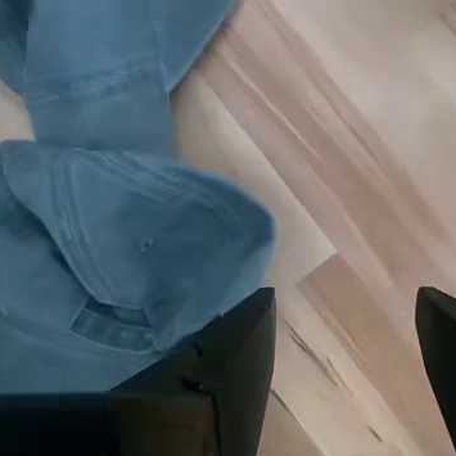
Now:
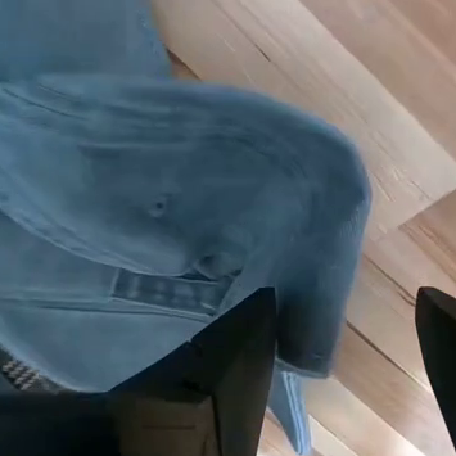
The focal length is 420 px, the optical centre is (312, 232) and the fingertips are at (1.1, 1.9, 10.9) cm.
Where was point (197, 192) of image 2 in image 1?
[170, 240]
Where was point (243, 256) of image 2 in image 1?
[181, 305]
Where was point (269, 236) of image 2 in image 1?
[205, 288]
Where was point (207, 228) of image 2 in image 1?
[166, 272]
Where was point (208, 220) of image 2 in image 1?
[169, 265]
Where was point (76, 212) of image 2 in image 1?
[99, 233]
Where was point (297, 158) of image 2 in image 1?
[240, 226]
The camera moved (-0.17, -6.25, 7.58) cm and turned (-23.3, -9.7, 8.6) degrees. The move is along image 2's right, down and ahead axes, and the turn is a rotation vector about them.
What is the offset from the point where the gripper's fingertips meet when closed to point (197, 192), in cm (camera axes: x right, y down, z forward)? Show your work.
In image 1: (170, 240)
Lens distortion: small
Corrected for the turn = (170, 240) rotated by (23.3, 9.7, -8.6) degrees = (229, 82)
Parallax in y = 82 - 192 = -110 px
Pixels from centre = 82 - 232 = -150 px
Depth = (focal length * move down - pixels from centre * move ahead) / parallax = (420 * (-6.25) - (-150) * 7.58) / (-110) = (-2625 - (-1137)) / (-110) = -1488 / (-110) = 13.5 cm
Right of the camera = (x - centre x) * depth / focal length = (197 - 312) * 13.5 / 420 = -3.7 cm
Down from the camera = (y - centre y) * depth / focal length = (192 - 232) * 13.5 / 420 = -1.3 cm
From the fingertips = (right, down, depth) - fingertips = (-3.7, -1.3, 13.5) - (1.1, 1.9, 10.9) = (-4.8, -3.2, 2.6) cm
Between the fingers? no
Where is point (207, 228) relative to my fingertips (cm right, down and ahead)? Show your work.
In image 1: (166, 272)
Lens distortion: small
Corrected for the turn = (166, 272) rotated by (23.3, 9.7, -8.6) degrees = (233, 116)
Parallax in y = 116 - 228 = -112 px
Pixels from centre = 116 - 232 = -116 px
Depth = (focal length * move down - pixels from centre * move ahead) / parallax = (420 * (-6.25) - (-116) * 7.58) / (-112) = (-2625 - (-879.28)) / (-112) = -1745.72 / (-112) = 15.6 cm
Right of the camera = (x - centre x) * depth / focal length = (207 - 312) * 15.6 / 420 = -3.9 cm
Down from the camera = (y - centre y) * depth / focal length = (228 - 232) * 15.6 / 420 = -0.1 cm
From the fingertips = (right, down, depth) - fingertips = (-3.9, -0.1, 15.6) - (1.1, 1.9, 10.9) = (-5.0, -2.0, 4.7) cm
Between the fingers? no
